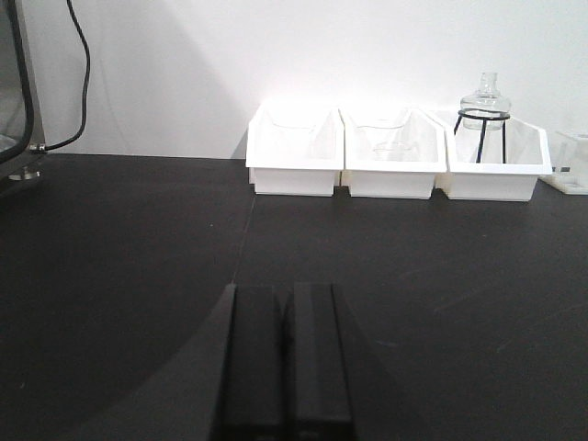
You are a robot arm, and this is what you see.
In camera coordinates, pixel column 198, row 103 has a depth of 89.3 cm.
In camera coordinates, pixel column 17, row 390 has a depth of 34.3 cm.
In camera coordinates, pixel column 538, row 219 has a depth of 66.9 cm.
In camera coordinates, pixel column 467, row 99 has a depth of 75.2 cm.
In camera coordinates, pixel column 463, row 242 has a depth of 59.3 cm.
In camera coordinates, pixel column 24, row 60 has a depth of 73.3 cm.
